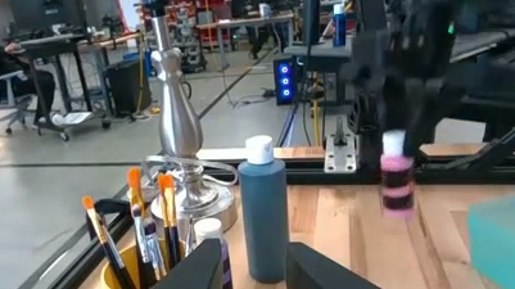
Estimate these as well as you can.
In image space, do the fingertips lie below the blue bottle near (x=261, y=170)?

Yes.

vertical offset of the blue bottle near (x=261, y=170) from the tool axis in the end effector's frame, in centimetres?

7.3 down

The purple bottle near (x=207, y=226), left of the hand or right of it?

left

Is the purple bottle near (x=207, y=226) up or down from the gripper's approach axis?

down

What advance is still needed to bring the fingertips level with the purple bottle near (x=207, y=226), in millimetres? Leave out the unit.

270

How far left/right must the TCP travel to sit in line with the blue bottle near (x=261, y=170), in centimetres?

3.4 to the right

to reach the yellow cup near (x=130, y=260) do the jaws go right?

No.

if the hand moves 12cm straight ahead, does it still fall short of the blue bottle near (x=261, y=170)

Yes.

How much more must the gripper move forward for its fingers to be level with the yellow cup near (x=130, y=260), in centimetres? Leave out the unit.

22.4

